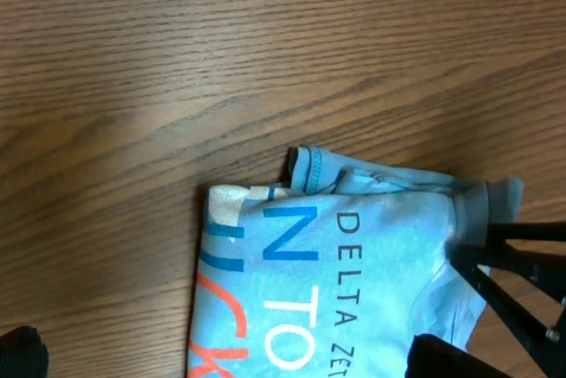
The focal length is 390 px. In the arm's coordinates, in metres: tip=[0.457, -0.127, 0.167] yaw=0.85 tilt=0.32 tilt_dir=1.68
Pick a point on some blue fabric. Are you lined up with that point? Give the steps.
Blue fabric: at (329, 281)
Spot straight below the gripper: (168, 205)
Gap right in the image ≈ 0.097 m
Gap up in the image ≈ -0.042 m
Image right, in the arm's axes = (cos(yaw), sin(yaw)) = (cos(0.85), sin(0.85)) = (0.660, 0.751)
Image up, in the arm's axes = (-sin(yaw), cos(yaw)) = (-0.751, 0.660)
Move = gap right × image right + gap up × image up = 0.097 × (0.660, 0.751) + (-0.042) × (-0.751, 0.660) = (0.096, 0.045) m
Target = tip + move = (0.457, -0.127) + (0.096, 0.045) = (0.553, -0.082) m
Distance to move = √(0.096² + 0.045²) = 0.106 m
Lined up (within 0.02 m)? 0.106 ≥ 0.02, so no
